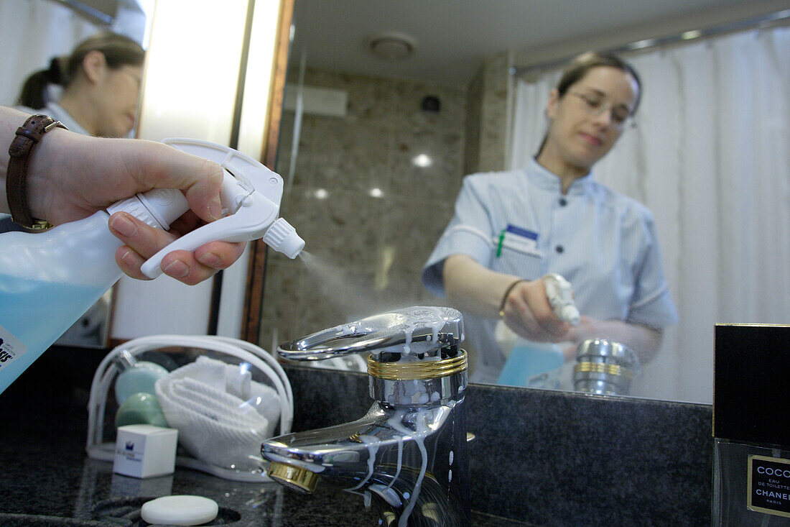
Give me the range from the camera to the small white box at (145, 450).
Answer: 44.8 centimetres.
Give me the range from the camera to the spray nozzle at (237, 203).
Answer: 33.5 centimetres.
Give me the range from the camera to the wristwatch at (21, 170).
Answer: 34.7 centimetres.
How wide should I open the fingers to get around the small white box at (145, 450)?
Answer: 4.2 centimetres.
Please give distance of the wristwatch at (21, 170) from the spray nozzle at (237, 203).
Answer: 13.4 centimetres.
